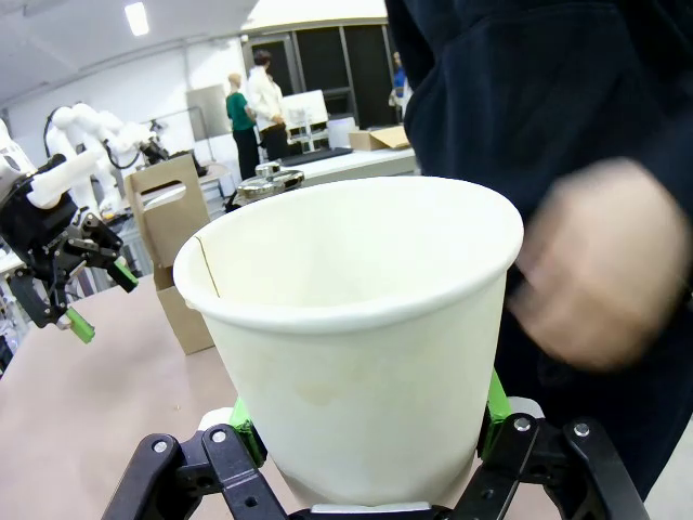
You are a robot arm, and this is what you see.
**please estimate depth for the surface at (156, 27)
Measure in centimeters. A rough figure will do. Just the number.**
390

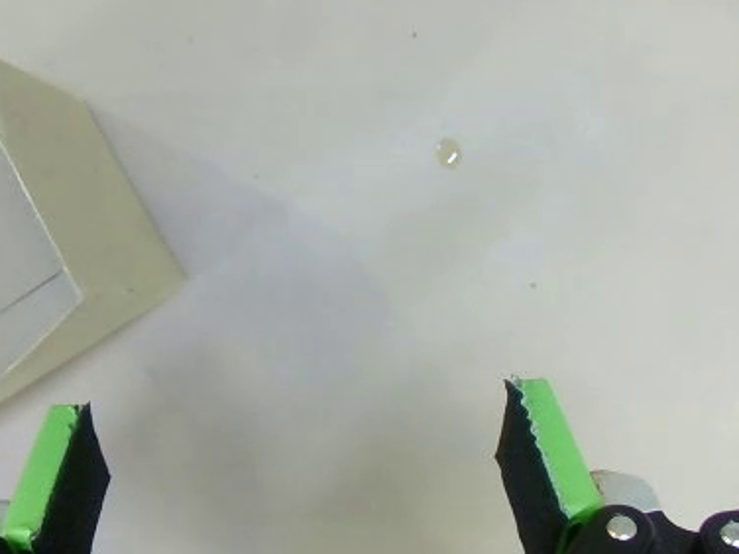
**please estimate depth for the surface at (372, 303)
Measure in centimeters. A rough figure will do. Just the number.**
24

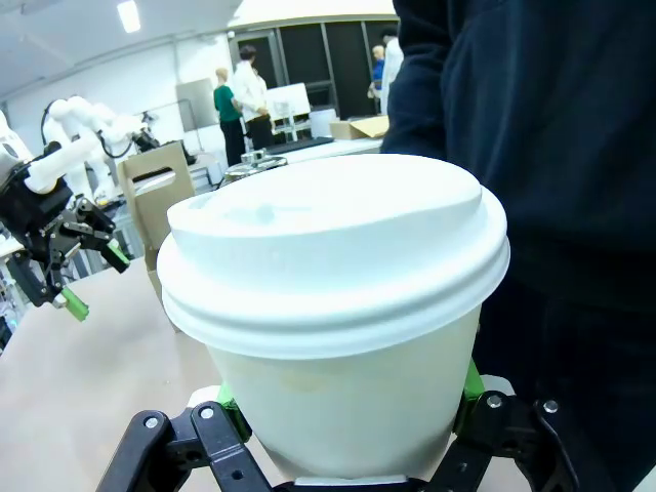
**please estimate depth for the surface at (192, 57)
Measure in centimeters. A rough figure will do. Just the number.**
528

